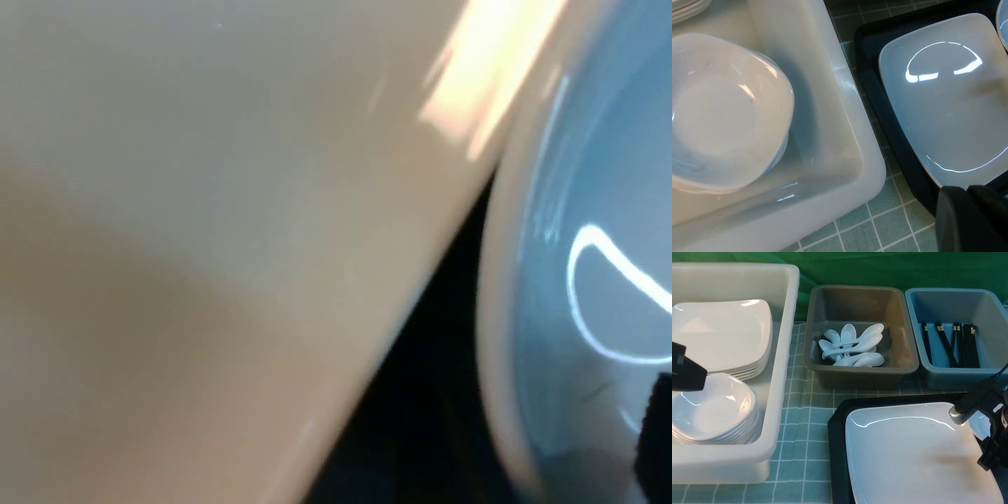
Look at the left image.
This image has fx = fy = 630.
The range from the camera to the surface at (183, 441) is 4 in.
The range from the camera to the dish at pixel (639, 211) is 5 in.
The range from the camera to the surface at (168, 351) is 4 in.
